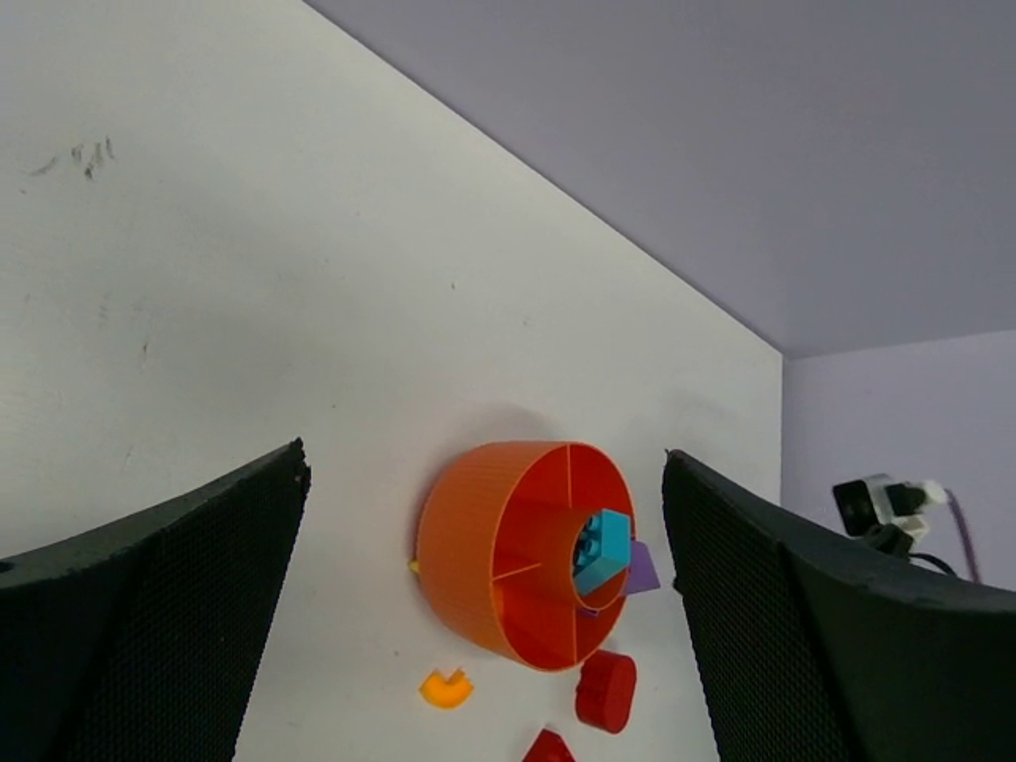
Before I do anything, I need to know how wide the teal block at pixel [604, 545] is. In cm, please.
3.3
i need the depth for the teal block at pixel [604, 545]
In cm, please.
36.1
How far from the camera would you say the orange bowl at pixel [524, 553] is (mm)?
396
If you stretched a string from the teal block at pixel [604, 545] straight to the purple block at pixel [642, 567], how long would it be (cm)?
9.0
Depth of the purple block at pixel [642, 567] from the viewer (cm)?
43.4
